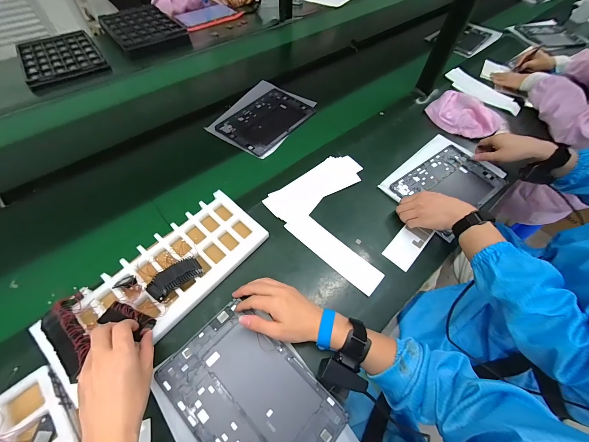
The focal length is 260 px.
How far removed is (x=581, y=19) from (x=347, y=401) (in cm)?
166.0

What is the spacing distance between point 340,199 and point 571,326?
1.307ft

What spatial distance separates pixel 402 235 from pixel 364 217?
0.089 m

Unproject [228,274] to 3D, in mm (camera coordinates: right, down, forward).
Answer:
(-121, 99, 470)

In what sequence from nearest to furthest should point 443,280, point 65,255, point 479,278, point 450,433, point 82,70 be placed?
point 450,433
point 479,278
point 65,255
point 82,70
point 443,280

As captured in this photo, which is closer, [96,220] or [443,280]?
[96,220]

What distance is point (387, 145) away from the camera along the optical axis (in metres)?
0.699

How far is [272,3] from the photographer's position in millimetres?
1075

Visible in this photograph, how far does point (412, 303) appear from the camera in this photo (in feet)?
2.069

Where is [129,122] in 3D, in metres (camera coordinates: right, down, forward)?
(-0.497, -0.295, 0.770)

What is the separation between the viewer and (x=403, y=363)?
1.152 ft

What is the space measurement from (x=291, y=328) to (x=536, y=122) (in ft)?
3.022

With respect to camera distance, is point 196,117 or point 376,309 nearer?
point 376,309

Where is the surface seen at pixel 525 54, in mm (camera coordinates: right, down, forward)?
(765, -549, 847)

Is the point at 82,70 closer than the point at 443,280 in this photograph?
Yes

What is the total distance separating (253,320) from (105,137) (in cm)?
71.6

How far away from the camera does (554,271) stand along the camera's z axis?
0.368 metres

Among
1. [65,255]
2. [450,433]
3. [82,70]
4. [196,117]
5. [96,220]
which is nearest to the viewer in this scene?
[450,433]

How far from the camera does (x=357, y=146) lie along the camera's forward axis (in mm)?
682

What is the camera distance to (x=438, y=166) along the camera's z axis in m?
0.649

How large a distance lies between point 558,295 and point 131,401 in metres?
0.570

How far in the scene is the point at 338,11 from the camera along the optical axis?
3.566 ft

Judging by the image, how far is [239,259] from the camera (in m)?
0.478
